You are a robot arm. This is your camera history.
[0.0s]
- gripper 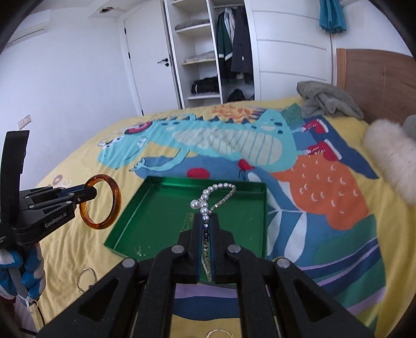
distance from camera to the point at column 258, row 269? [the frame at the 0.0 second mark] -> 6.2 cm
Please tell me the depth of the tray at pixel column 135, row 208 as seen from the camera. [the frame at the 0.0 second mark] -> 35.7 cm
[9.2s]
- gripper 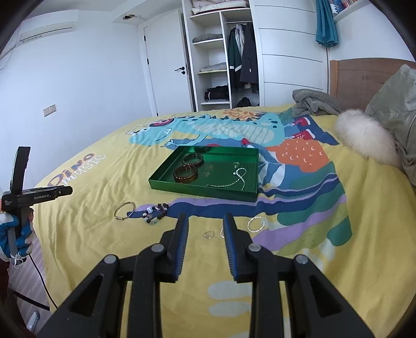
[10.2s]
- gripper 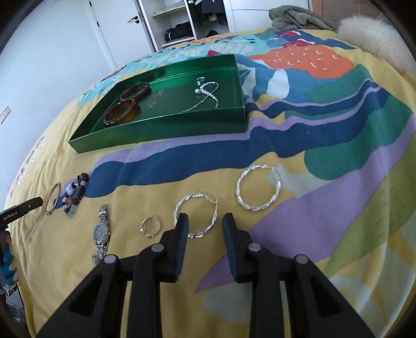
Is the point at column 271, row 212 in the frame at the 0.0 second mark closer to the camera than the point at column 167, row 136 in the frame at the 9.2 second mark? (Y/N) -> Y
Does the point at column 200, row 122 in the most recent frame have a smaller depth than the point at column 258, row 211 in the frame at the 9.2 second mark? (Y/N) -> Y
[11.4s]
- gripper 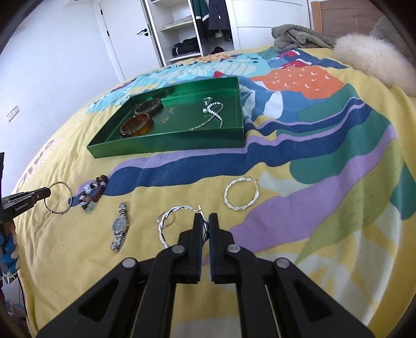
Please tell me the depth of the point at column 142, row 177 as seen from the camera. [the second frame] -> 51.9 cm
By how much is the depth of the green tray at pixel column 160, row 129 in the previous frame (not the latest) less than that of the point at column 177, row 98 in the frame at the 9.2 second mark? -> 198.5 cm
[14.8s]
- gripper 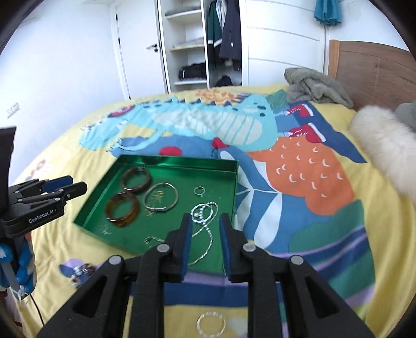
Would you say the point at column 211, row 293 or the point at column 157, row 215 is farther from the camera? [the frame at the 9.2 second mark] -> The point at column 157, row 215
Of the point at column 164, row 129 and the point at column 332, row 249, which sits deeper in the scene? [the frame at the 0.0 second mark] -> The point at column 164, row 129
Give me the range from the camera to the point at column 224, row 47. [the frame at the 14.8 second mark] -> 102.9 cm
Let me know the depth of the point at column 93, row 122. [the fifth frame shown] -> 74.8 cm
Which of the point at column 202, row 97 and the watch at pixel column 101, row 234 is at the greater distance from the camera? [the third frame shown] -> The point at column 202, row 97
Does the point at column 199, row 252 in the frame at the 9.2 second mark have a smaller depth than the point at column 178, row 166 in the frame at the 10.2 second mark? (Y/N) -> N
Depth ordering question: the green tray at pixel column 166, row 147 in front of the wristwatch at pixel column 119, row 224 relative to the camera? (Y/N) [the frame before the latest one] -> N
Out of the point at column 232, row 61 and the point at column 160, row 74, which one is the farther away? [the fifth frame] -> The point at column 160, row 74
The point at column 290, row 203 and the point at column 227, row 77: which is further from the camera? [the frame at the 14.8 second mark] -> The point at column 227, row 77
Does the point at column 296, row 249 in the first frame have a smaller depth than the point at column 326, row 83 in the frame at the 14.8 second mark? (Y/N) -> Y
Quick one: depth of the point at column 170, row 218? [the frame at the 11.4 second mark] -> 16.5 cm
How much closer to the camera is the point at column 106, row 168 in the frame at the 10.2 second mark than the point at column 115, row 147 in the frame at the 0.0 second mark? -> 52.1 cm
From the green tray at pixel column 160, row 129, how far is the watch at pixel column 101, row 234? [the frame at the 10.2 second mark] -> 13.5 cm
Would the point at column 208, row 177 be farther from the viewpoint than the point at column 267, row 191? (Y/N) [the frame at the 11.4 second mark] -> Y
